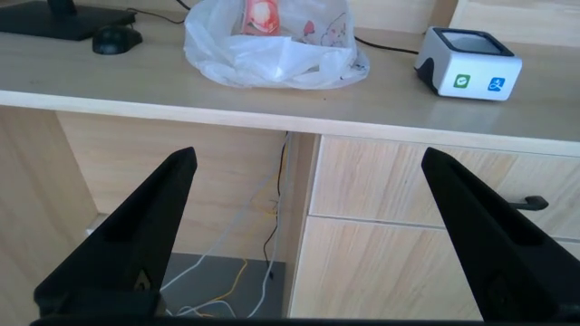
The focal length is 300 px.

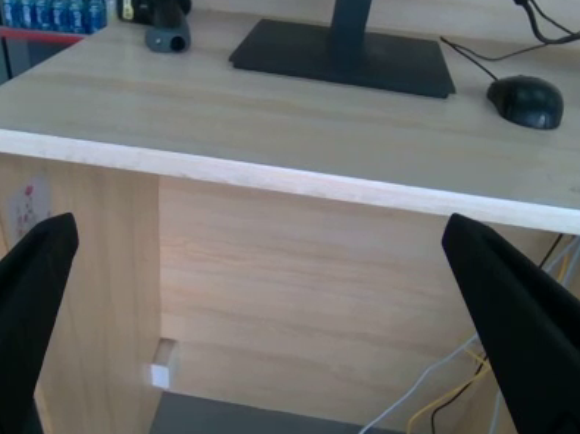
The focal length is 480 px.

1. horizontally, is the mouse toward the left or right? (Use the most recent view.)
Right.
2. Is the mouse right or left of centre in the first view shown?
Left.
